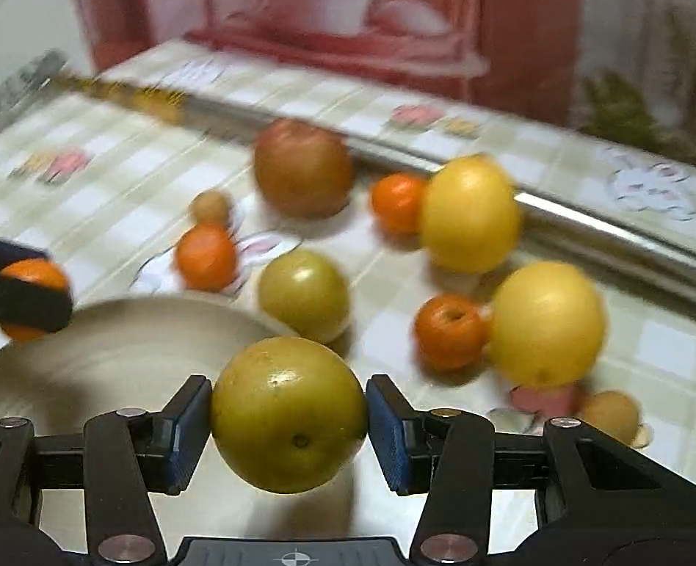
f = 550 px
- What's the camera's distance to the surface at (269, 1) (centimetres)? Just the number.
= 70.2
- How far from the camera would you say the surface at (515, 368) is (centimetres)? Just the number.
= 23.4
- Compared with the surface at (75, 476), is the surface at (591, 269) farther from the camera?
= Yep.
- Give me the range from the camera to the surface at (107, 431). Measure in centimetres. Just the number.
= 8.7
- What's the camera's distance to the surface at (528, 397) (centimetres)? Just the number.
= 24.9
